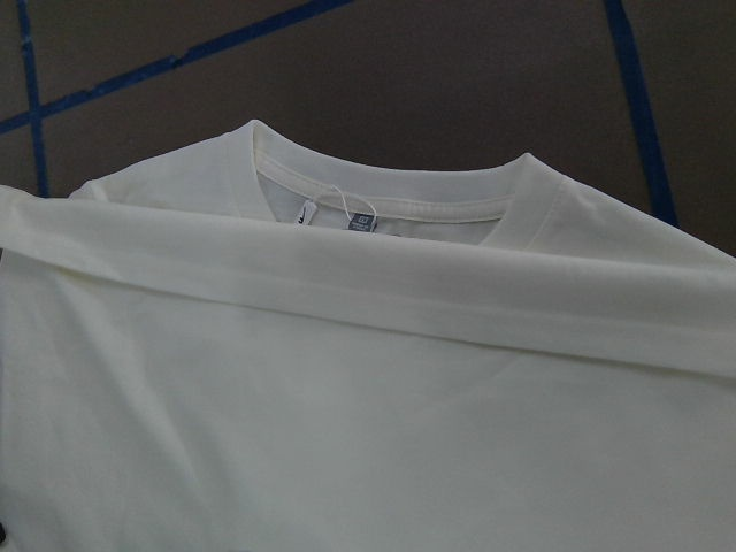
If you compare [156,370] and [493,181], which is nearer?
[493,181]

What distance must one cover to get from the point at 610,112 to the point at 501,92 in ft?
0.188

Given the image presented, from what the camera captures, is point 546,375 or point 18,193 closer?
point 546,375

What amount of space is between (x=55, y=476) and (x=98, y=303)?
0.401 ft

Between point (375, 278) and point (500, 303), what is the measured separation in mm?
71

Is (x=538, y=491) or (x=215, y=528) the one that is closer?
(x=538, y=491)

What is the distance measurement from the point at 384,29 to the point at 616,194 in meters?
0.164

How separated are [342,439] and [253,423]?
57 millimetres

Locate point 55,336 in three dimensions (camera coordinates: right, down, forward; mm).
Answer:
(-219, 43, 370)

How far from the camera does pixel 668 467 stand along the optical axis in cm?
25.6

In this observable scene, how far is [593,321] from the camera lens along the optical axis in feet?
0.881

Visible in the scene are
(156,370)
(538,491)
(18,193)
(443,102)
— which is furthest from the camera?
(18,193)

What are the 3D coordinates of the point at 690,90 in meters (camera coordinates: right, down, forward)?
(0.162, -0.093, 0.267)

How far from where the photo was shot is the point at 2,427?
1.244ft

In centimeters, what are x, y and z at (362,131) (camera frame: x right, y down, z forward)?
(-0.4, -8.5, 31.7)

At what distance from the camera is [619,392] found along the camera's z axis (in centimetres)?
26.5

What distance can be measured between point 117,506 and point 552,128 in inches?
13.90

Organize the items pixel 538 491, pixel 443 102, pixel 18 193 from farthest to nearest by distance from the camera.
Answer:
pixel 18 193
pixel 443 102
pixel 538 491

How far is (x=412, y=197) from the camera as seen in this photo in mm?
306

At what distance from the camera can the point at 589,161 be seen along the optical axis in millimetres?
279

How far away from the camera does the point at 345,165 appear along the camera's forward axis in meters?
0.319

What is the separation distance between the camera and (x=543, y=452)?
0.898ft

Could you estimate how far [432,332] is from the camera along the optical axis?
0.965 feet
